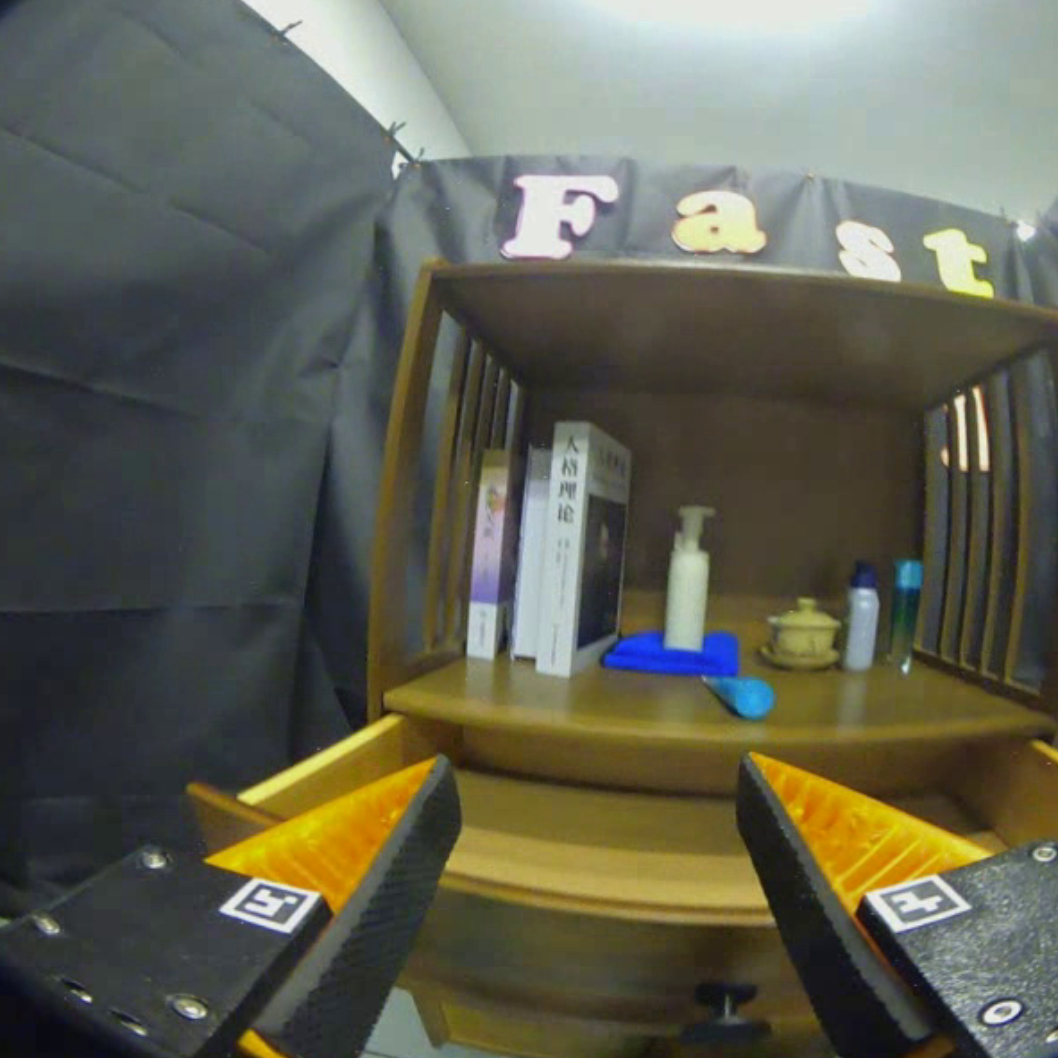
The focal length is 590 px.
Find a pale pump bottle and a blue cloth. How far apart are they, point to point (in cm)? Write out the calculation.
Pale pump bottle: at (688, 563), depth ≈ 61.8 cm
Blue cloth: at (639, 652), depth ≈ 57.8 cm
Gap across the image ≈ 11.4 cm
Depth gap = 61.8 - 57.8 = 4.0 cm
Distance = sqrt(gap across the image^2 + depth gap^2) = sqrt(11.4^2 + 4.0^2) = 12.1 cm
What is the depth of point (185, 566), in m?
0.791
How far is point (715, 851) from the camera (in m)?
0.358
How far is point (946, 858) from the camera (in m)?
0.078
